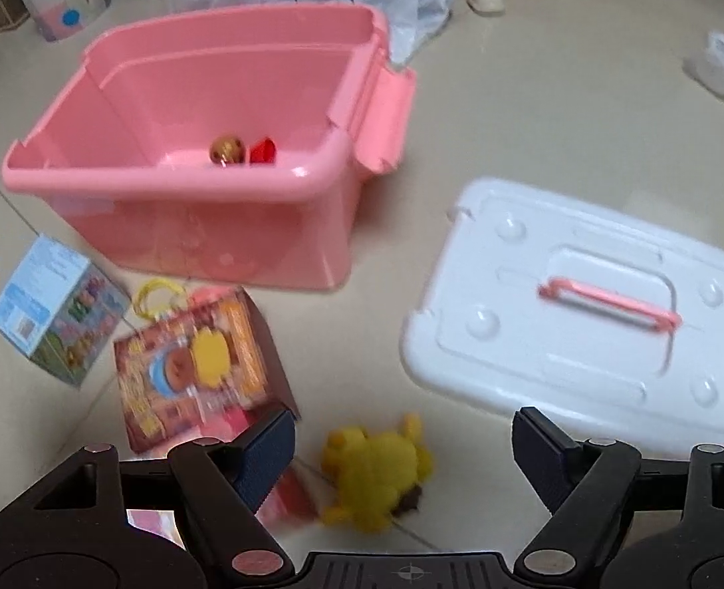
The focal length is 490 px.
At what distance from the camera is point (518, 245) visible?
371 millimetres

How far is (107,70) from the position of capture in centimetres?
38.2

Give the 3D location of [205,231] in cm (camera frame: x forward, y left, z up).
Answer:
(32.1, 10.5, 4.2)

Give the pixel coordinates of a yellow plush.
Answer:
[377,474]

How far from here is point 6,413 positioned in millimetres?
370

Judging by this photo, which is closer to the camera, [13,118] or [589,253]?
[589,253]

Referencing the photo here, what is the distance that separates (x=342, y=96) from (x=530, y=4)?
48.4 cm

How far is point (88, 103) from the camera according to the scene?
0.365 metres

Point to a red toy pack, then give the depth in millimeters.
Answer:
(195, 367), 302 millimeters

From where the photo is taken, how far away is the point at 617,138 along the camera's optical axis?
17.36 inches

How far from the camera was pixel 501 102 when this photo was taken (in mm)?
479

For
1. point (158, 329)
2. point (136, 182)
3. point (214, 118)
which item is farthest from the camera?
point (214, 118)

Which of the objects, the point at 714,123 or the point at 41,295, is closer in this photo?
the point at 41,295

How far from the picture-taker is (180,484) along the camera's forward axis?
0.079m

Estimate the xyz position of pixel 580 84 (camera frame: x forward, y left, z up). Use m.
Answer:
(0.486, -0.242, 0.240)

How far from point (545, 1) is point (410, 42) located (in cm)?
24.1

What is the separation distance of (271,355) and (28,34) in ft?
3.324

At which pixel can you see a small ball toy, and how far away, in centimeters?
(226,149), 42.4 centimeters

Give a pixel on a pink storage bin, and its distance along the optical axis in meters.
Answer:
(188, 214), 0.303 meters

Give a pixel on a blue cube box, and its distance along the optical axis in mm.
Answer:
(55, 311), 327 mm

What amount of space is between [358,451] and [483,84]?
15.89 inches

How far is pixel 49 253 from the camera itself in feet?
1.168
